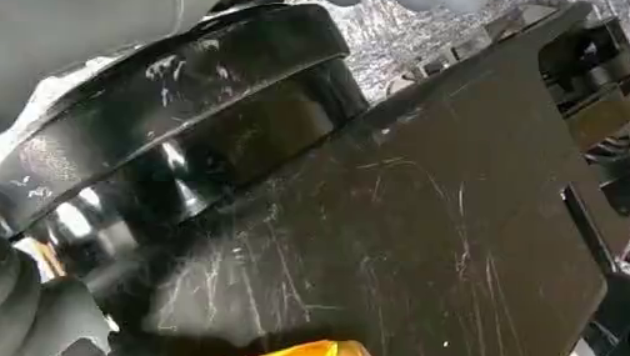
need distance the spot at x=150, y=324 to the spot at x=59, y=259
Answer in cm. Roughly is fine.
4 cm
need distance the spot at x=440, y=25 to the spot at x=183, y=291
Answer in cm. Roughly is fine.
53 cm
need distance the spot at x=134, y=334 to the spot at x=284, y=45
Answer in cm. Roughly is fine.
7 cm
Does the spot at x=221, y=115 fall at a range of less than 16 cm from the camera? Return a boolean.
true
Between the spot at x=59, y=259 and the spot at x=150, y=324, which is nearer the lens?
the spot at x=150, y=324
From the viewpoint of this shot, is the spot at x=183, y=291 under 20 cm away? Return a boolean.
true
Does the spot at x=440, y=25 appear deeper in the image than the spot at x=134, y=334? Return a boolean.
true
